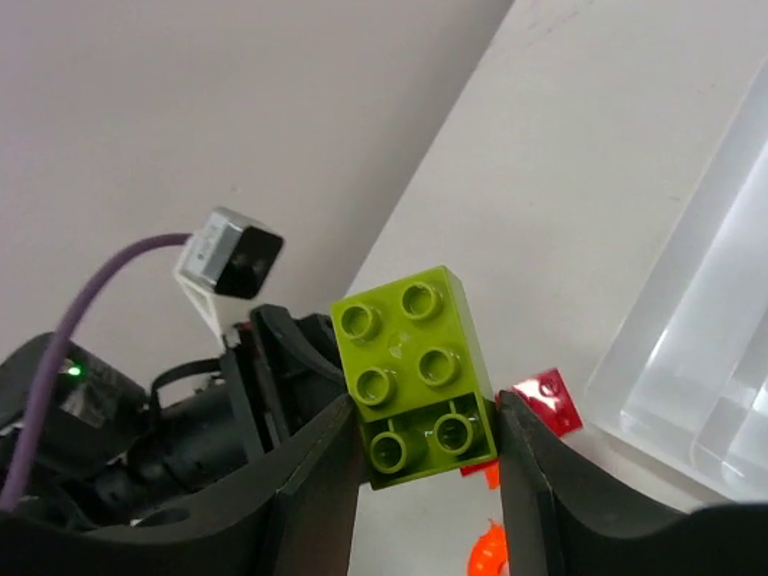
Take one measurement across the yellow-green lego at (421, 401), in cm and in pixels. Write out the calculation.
True size ≈ 4.6 cm
Edge pixels: (392, 282), (439, 470)
Size in pixels = √((439 − 392)² + (470 − 282)²) = 194 px
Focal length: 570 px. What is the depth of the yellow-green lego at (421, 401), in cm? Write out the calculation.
Depth = focal length × true size ÷ size in pixels = 570 × 4.6 ÷ 194 = 13.5 cm
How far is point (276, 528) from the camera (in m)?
0.073
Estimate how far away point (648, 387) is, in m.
0.368
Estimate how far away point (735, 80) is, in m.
0.422
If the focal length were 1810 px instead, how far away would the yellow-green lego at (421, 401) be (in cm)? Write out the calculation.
Depth = focal length × true size ÷ size in pixels = 1810 × 4.6 ÷ 194 = 42.9 cm
